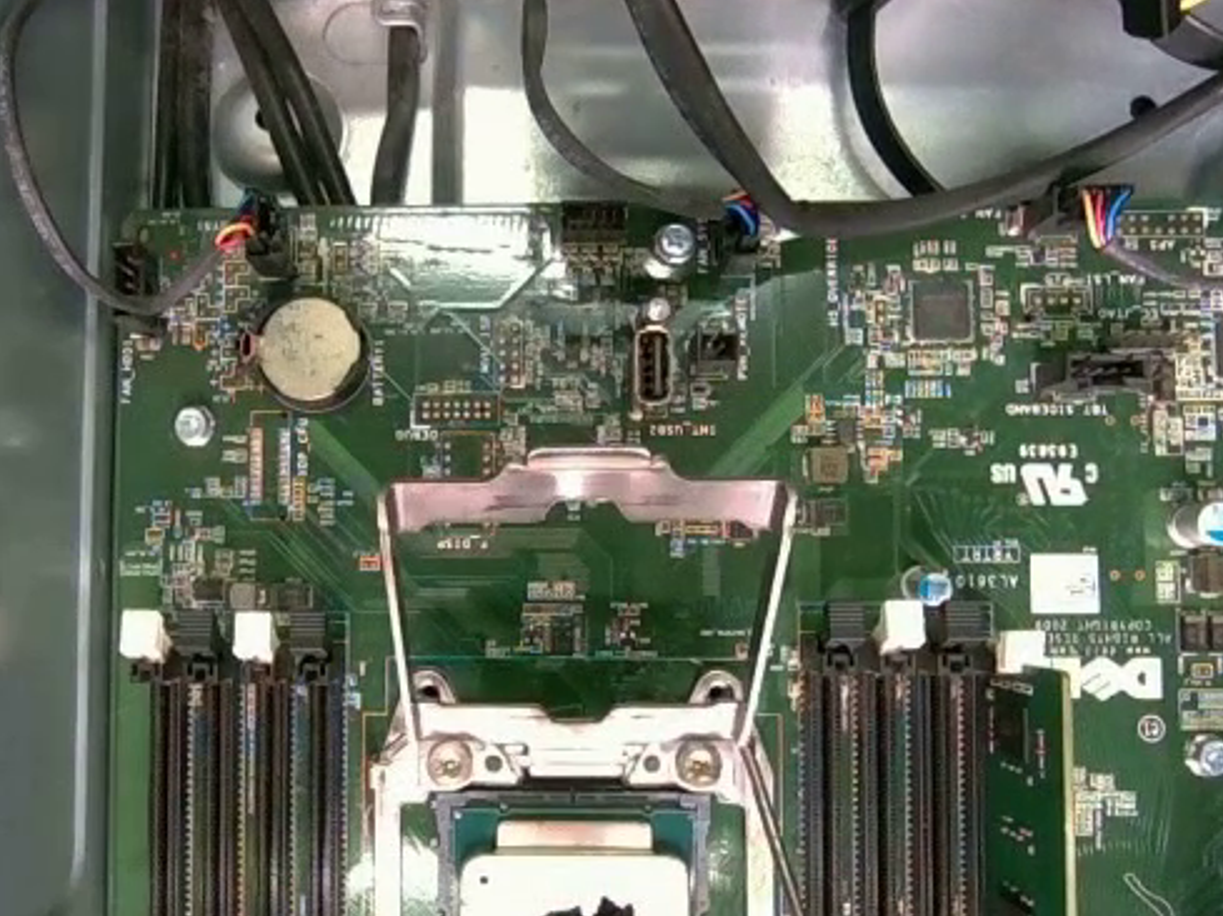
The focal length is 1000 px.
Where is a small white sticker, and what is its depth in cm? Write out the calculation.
Position in the image: (1061, 579)
Edges: (1028, 584), (1098, 581)
Apparent size = √((1098 - 1028)² + (584 - 581)²) = 70 px
Real size ≈ 1.3 cm
Depth = focal length × real size / apparent size = 1000 × 1.3 / 70 = 18.6 cm
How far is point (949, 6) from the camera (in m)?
0.208
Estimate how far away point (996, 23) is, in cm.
20.8
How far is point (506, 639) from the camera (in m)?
0.192
